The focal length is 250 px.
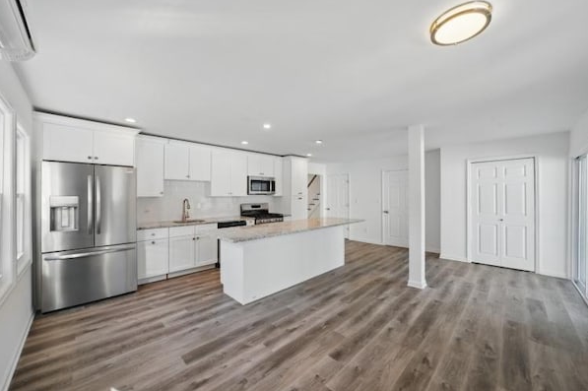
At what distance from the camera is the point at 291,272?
364 cm

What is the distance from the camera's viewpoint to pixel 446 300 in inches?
124

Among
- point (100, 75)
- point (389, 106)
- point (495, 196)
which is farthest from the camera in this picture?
point (495, 196)

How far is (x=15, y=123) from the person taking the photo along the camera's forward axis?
6.83 ft

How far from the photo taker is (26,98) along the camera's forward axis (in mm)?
2494

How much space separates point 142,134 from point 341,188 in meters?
5.43

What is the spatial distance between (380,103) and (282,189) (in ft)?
12.4

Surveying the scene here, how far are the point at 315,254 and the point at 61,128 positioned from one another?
3.80 meters

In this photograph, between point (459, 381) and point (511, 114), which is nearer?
point (459, 381)

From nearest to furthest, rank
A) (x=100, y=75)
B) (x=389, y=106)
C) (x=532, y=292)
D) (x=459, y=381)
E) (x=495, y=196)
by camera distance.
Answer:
(x=459, y=381) < (x=100, y=75) < (x=389, y=106) < (x=532, y=292) < (x=495, y=196)

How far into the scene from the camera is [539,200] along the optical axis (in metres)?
4.19

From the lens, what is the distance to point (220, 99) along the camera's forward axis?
2659mm

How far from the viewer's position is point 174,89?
2398mm

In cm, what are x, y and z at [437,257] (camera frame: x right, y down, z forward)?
(309, 134, 527)

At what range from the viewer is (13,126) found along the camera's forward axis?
2064 millimetres

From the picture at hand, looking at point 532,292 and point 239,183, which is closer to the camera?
point 532,292

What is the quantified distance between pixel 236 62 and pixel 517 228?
5.36 metres

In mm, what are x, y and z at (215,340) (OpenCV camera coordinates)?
(-742, 1367, 2305)

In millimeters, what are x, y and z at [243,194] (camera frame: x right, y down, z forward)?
(-1108, -15, 5453)

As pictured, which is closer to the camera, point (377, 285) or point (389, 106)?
point (389, 106)

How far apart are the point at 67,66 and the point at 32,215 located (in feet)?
6.14

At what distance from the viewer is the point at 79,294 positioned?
2.99 meters

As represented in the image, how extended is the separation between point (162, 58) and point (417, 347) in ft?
10.5
